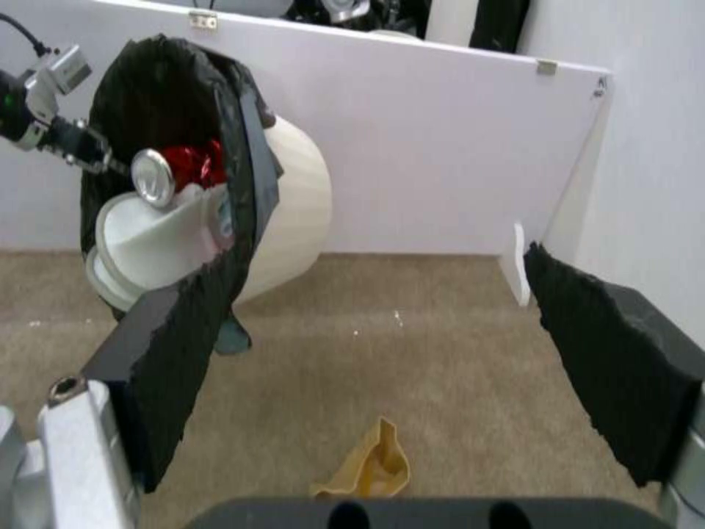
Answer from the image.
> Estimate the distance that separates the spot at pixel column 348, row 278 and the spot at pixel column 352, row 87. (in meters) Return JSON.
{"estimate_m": 0.341}
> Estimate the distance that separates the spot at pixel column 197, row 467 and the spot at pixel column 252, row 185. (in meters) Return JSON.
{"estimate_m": 0.408}
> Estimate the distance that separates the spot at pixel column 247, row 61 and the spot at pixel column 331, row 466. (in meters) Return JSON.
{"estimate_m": 0.571}
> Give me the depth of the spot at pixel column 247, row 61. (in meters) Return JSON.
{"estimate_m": 0.667}
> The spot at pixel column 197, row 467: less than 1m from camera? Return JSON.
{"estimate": true}
